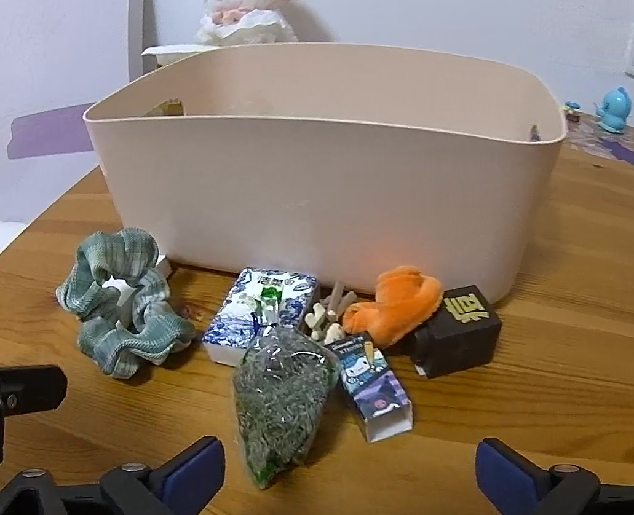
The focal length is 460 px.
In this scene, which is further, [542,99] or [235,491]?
[542,99]

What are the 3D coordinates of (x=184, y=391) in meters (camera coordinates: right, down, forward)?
(-0.073, 0.070, 0.234)

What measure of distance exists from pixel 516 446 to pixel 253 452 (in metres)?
0.127

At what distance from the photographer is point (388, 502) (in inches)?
6.98

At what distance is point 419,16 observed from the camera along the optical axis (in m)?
0.626

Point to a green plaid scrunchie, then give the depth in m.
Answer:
(126, 306), 0.257 m

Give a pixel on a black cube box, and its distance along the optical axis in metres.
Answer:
(458,331), 0.217 metres

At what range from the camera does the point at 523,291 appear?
0.285 m

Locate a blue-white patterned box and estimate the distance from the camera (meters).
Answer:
(261, 313), 0.246 meters

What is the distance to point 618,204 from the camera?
387 millimetres

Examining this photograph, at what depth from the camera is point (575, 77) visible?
0.602 meters

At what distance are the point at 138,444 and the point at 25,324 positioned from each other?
15.6 cm

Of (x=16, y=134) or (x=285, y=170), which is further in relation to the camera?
(x=16, y=134)

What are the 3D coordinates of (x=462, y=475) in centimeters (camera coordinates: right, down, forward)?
(6.6, 9.8, 18.4)

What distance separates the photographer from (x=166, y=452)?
204 millimetres

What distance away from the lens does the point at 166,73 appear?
1.176 ft

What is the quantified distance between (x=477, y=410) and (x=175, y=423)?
156 mm

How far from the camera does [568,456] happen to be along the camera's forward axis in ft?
0.607

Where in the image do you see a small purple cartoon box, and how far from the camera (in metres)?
(375, 393), 0.200 metres

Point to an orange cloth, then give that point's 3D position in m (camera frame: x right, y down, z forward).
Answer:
[403,306], at (0.041, 0.024, 0.218)

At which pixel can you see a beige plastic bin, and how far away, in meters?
[329,177], 0.225 meters

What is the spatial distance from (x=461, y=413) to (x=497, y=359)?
0.149 ft

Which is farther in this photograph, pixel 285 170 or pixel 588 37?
pixel 588 37
